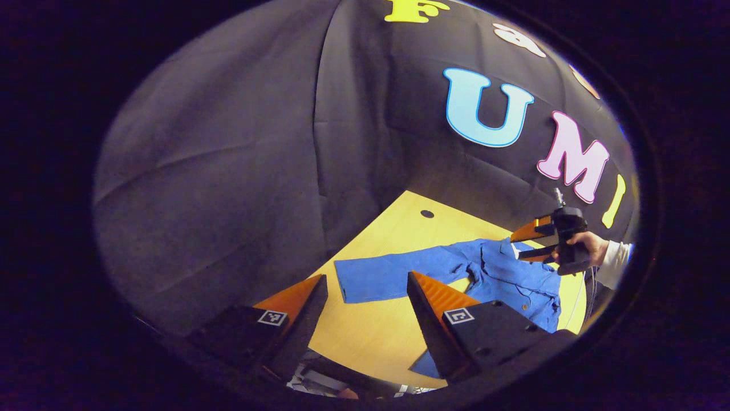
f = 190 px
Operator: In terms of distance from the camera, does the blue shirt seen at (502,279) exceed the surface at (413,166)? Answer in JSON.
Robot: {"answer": false}
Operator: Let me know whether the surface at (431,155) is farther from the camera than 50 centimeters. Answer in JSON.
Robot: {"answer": true}
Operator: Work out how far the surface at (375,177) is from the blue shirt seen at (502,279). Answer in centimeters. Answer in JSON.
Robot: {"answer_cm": 67.1}
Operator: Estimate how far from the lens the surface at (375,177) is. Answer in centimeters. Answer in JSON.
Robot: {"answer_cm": 80.0}
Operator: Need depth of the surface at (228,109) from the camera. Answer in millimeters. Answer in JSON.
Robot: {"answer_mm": 335}
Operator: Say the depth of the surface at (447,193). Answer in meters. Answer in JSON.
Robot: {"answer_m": 0.667}
